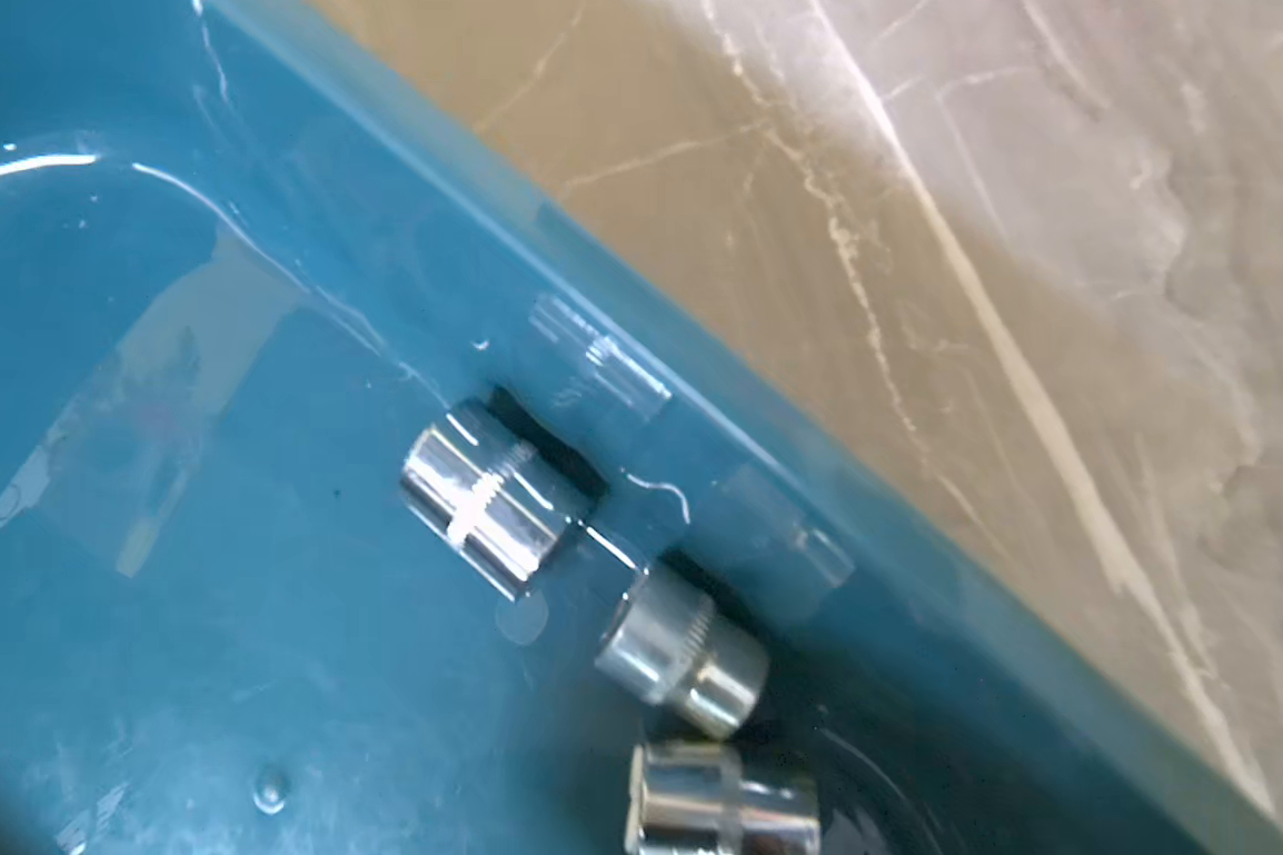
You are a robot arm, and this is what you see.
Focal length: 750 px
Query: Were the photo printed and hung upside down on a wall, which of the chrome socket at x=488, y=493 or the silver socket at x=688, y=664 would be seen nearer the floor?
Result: the chrome socket
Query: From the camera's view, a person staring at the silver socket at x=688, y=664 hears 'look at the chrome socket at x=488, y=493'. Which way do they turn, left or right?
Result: left
